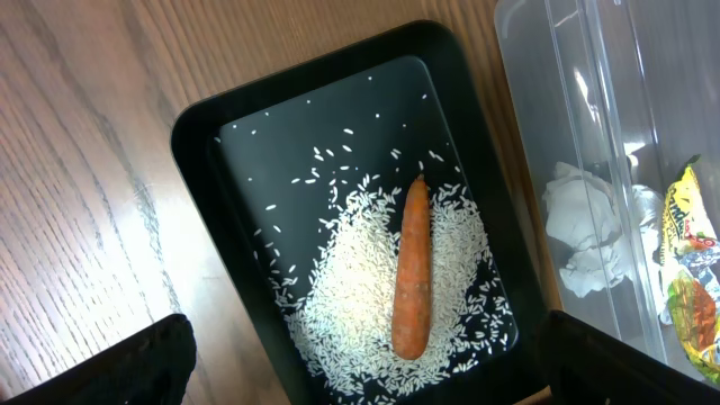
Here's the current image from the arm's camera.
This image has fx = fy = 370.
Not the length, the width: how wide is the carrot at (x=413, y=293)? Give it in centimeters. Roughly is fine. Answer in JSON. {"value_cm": 2}
